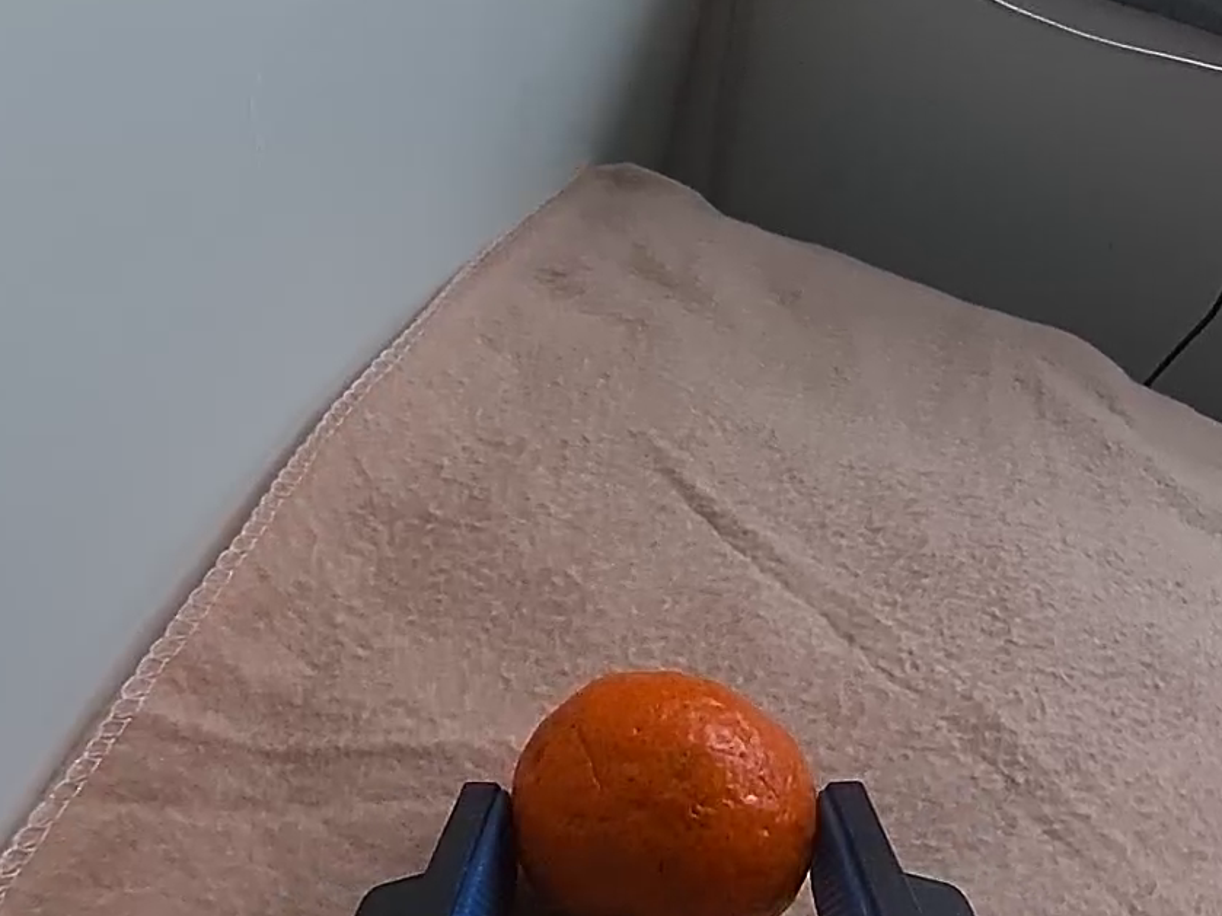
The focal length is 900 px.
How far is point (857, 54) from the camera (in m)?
0.348
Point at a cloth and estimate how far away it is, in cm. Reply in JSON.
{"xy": [1211, 741], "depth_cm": 17.1}
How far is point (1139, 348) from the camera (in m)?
0.389
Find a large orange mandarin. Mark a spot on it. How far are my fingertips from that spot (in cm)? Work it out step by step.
Where the fingertips would meet: pixel (662, 810), depth ≈ 13.1 cm
Large orange mandarin: pixel (661, 801), depth ≈ 10.1 cm
Forward = object depth - fingertip depth = 10.1 - 13.1 = -3.0 cm
Right of the fingertips ≈ 0.0 cm
Down from the fingertips ≈ -0.9 cm
Total distance = √(forward² + right² + down²) = √((-3.0)² + 0.0² + (-0.9)²) = 3.1 cm
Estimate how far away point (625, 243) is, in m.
0.243
